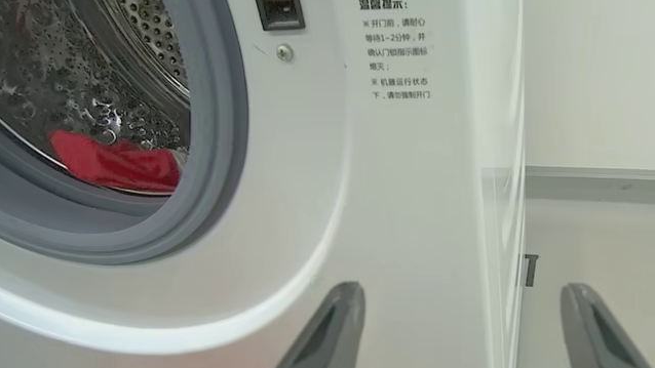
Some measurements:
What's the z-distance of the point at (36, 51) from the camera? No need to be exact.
62cm

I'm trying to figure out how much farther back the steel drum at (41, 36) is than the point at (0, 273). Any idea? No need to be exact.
18cm

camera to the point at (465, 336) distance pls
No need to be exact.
30cm

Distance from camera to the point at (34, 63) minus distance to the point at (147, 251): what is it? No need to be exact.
23cm

